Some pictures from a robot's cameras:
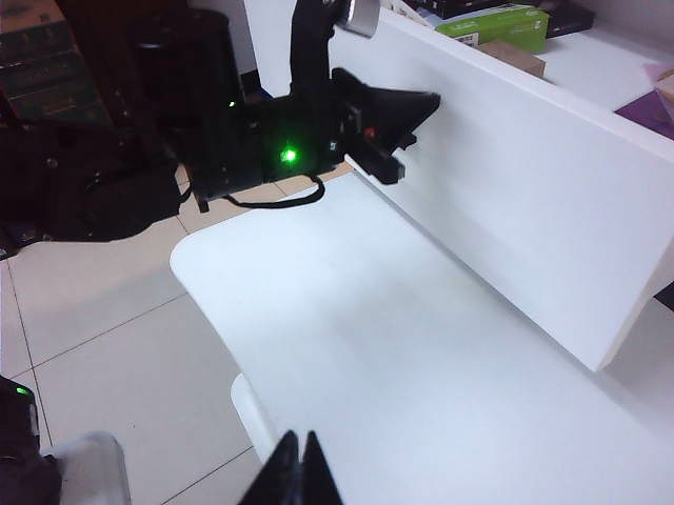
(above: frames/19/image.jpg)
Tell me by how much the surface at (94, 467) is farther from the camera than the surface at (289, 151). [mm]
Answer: 160 millimetres, approximately.
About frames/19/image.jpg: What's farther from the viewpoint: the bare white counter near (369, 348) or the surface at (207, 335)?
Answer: My answer is the surface at (207, 335).
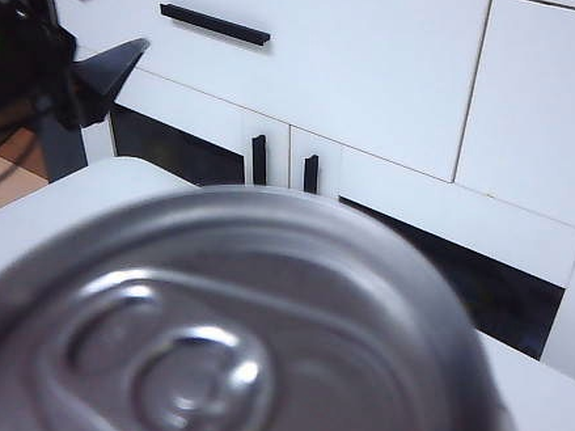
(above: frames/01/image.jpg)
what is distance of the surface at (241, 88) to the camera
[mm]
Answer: 695 millimetres from the camera.
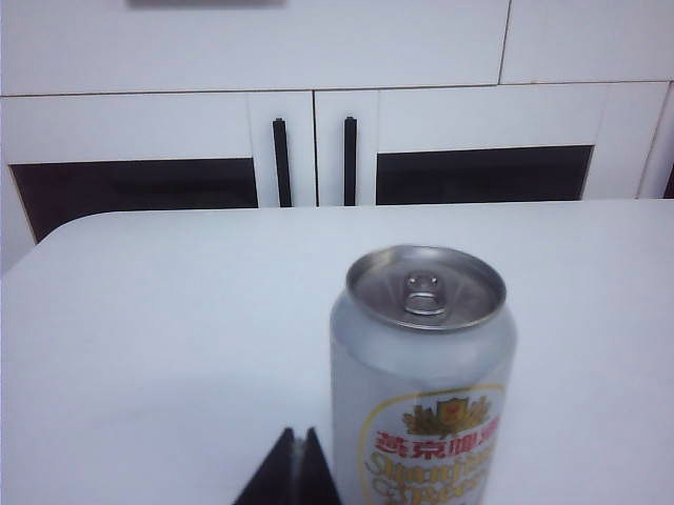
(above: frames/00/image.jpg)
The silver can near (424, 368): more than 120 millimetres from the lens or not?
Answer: yes
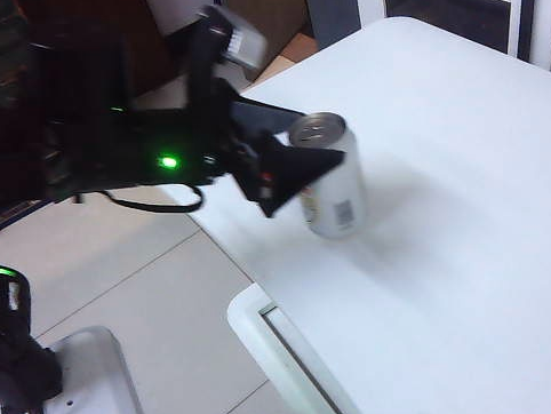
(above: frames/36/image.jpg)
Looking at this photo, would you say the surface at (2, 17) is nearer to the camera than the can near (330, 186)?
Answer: no
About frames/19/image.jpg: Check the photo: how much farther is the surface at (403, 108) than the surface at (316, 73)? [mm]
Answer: Looks like 55 millimetres.
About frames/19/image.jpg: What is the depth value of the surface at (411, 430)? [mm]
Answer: I'd say 461 millimetres.
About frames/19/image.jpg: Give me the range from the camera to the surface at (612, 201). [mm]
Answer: 297 millimetres or so.
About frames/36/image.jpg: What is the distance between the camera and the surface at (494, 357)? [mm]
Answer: It's about 395 millimetres away.
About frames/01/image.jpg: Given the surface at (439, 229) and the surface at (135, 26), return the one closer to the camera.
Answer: The surface at (439, 229), by the look of it.
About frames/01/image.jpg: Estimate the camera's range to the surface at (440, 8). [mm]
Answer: I'd estimate 503 millimetres.
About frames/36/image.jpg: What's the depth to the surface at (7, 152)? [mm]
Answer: Roughly 351 millimetres.
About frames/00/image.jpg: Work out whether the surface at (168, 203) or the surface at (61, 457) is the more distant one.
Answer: Probably the surface at (168, 203).
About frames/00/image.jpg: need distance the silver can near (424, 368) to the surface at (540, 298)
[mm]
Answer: About 244 millimetres apart.
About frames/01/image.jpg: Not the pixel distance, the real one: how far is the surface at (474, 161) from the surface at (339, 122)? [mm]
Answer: Estimated: 151 millimetres.
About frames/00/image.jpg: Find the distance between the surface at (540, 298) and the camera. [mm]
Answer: That's 364 millimetres.
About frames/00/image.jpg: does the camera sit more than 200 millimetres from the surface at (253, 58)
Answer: yes
